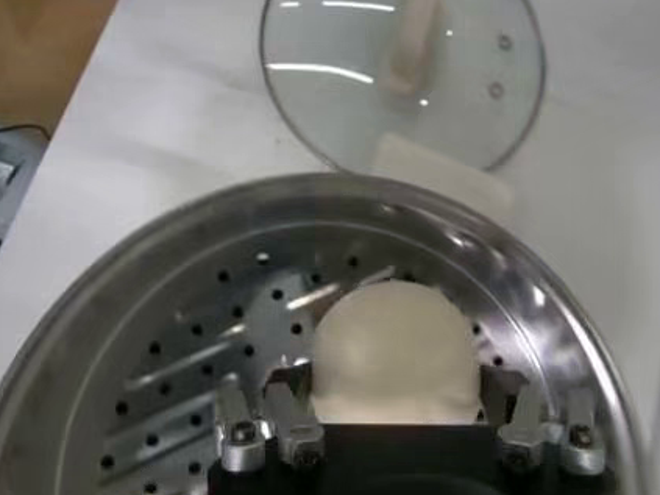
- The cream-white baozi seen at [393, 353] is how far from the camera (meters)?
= 0.219
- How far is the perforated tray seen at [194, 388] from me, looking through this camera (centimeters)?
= 29.4
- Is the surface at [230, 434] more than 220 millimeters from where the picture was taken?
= No
